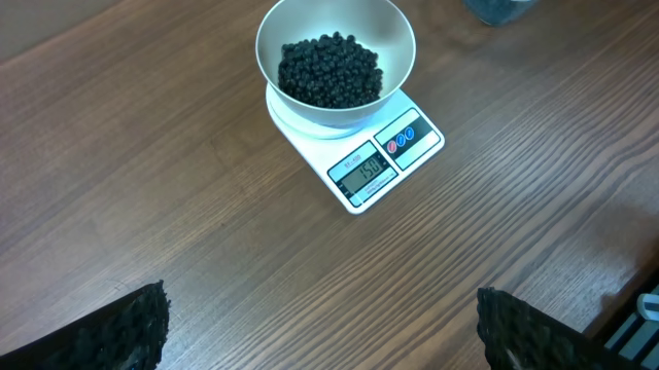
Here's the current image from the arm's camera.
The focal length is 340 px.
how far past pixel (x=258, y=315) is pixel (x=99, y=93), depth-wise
3.3 in.
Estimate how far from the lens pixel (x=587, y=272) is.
14.9 in.
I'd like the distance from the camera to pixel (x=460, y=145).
16.7 in.
